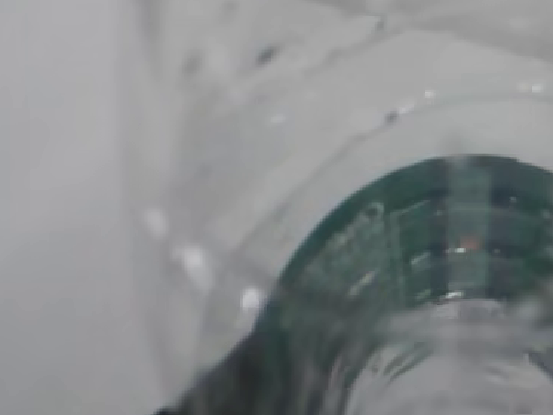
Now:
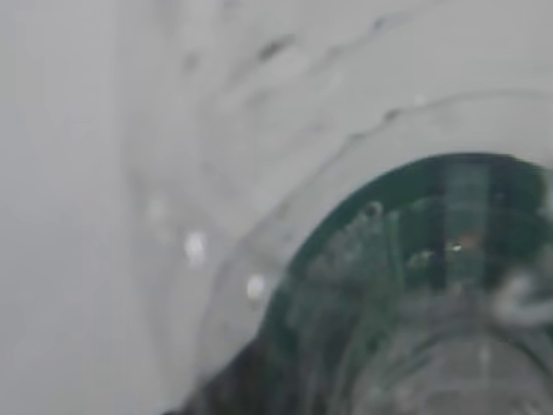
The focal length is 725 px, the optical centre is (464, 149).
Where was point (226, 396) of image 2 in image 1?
on the gripper
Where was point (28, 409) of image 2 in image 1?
out of view
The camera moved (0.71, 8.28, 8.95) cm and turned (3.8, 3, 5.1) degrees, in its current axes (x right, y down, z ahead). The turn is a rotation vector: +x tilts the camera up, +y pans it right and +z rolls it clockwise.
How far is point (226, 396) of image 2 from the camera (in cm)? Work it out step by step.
Match in image 1: it moves with the camera, so can't triangulate
Estimated depth ≈ 8.2 cm
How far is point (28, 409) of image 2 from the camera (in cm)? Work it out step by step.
Match in image 1: out of view, so can't triangulate
Estimated depth ≈ 17.3 cm
